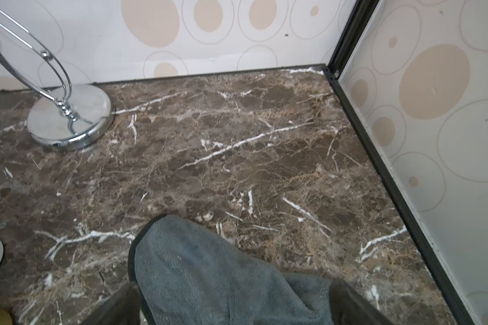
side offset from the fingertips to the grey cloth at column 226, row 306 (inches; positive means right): -0.4
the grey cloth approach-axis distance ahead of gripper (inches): 3.5
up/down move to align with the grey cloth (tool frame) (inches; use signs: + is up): -6.0
